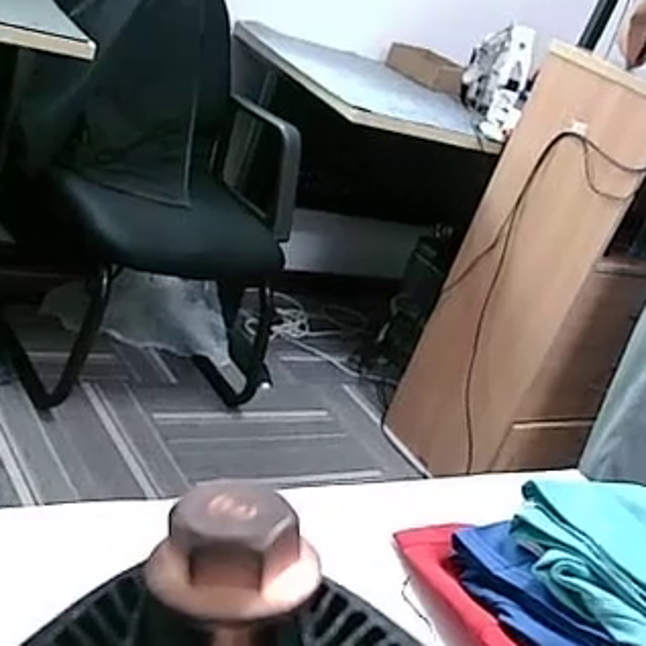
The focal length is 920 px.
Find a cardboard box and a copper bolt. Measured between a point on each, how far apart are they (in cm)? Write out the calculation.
Cardboard box: pixel (424, 66), depth ≈ 216.2 cm
Copper bolt: pixel (235, 565), depth ≈ 11.7 cm
Offset in the image plane ≈ 91.9 cm
Depth offset = 216.2 - 11.7 = 204.5 cm
Total distance = sqrt(offset in the image plane^2 + depth offset^2) = sqrt(91.9^2 + 204.5^2) = 224.2 cm
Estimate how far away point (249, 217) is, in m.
1.840
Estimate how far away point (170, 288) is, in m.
2.158
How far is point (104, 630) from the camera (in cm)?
11.3
